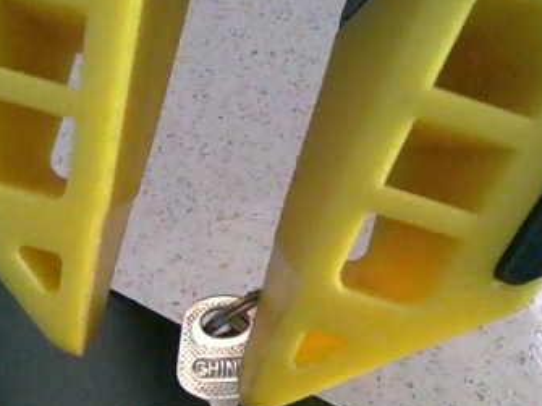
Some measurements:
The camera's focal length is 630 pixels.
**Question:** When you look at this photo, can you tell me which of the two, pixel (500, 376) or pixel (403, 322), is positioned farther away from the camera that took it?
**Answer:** pixel (500, 376)

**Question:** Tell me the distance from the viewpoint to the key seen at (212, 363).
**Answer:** 0.092 m

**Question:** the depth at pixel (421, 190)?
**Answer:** 0.073 m

